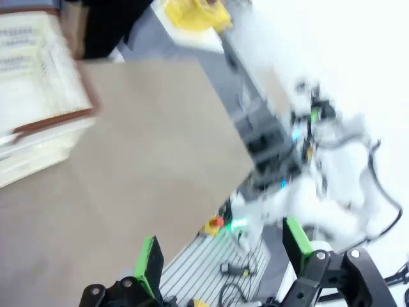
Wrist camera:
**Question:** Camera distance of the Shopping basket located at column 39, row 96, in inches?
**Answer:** 16.5

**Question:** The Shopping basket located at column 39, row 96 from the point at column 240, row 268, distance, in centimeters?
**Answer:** 96.3

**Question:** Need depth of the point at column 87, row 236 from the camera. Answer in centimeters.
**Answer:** 42.3

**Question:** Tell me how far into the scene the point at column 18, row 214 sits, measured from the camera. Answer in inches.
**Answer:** 12.8

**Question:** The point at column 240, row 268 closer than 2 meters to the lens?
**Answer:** yes

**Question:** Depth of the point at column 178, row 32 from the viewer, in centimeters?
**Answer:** 106.7

